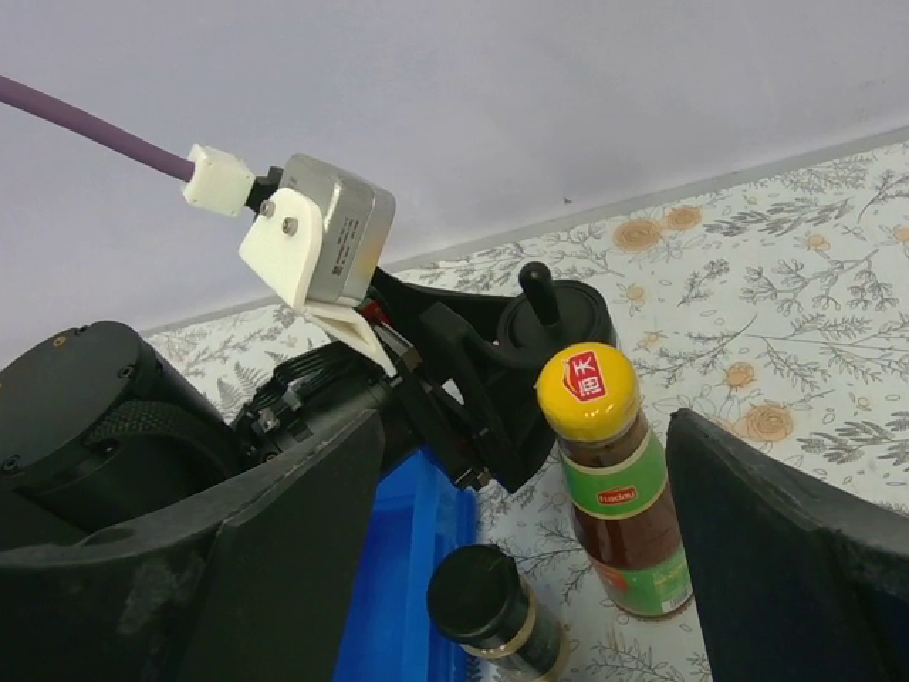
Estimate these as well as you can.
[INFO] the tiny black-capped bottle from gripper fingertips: 13.2 cm.
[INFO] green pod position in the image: Not in the image.
